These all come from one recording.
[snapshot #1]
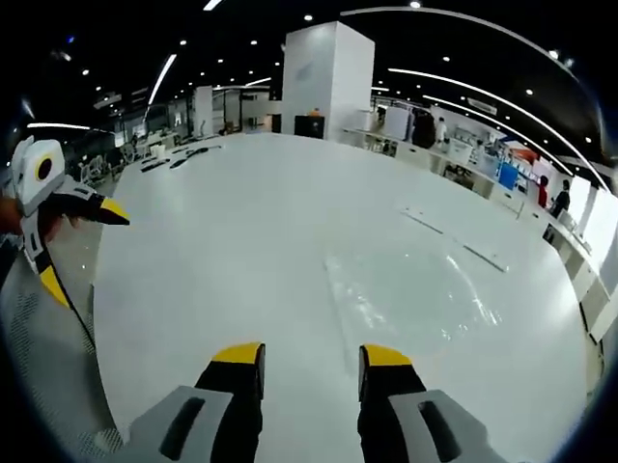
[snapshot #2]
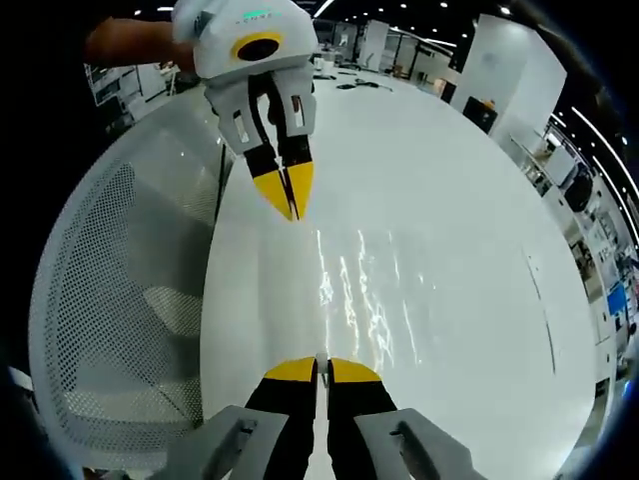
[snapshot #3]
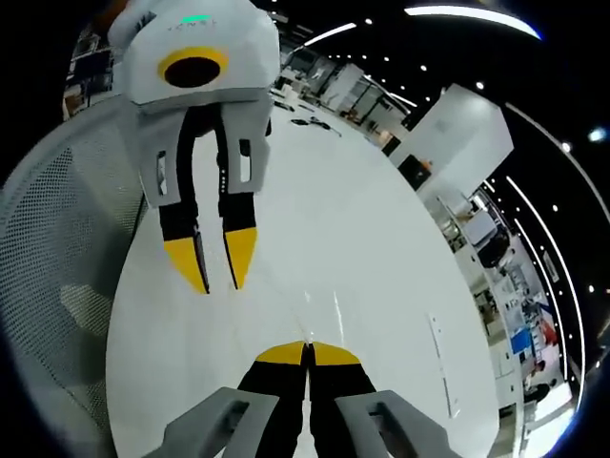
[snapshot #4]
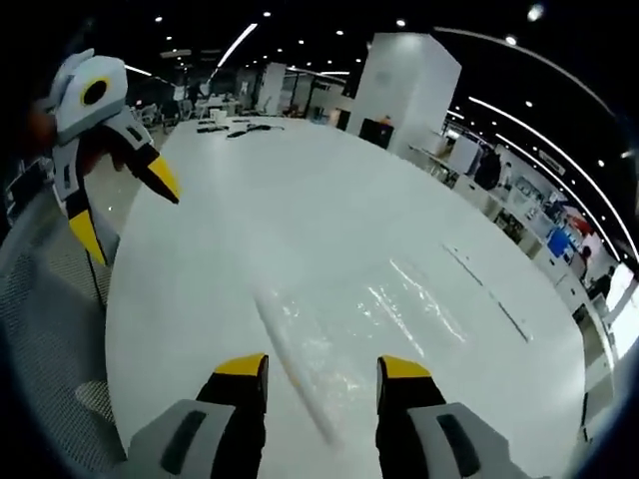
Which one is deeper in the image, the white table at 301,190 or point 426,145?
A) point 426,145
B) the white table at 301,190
A
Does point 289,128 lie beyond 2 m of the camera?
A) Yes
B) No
B
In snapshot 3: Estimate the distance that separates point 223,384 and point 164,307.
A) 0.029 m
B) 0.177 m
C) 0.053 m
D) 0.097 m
D
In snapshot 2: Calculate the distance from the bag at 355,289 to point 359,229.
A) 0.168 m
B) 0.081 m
B
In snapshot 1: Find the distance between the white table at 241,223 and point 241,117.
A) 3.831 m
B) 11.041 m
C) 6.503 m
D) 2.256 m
C
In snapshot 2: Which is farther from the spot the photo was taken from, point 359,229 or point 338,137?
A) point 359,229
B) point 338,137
B
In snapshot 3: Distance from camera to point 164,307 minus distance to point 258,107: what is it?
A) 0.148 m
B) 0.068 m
B
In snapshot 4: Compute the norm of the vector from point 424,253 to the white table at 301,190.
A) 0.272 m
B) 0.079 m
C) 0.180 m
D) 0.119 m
A
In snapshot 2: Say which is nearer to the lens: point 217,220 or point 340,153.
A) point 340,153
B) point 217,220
B
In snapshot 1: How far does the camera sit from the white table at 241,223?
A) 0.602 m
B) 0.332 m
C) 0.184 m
B
